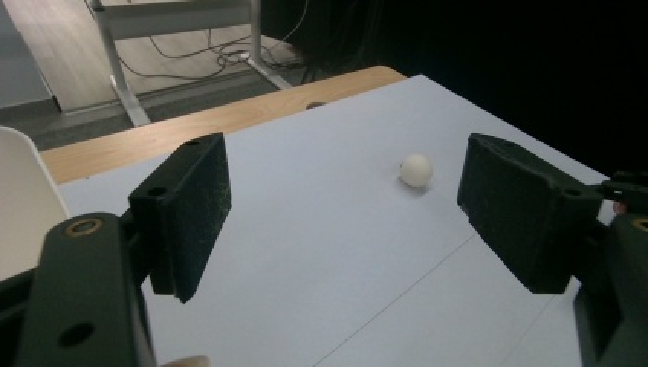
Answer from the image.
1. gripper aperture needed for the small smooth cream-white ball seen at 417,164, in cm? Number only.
3.6
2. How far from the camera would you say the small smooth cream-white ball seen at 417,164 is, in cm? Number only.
39.5
